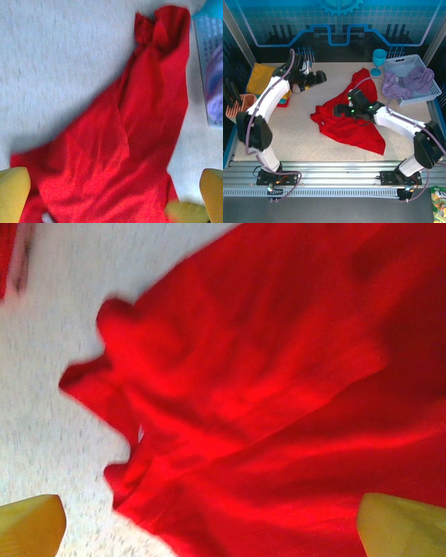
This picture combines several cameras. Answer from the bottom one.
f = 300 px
To get my fingers lined up with the red t-shirt at column 280, row 405, which way and how far do I move sideways?
a. 46 mm left b. 46 mm right

b

The red t-shirt at column 280, row 405 — depth?
a. 499 mm b. 309 mm c. 806 mm d. 191 mm

d

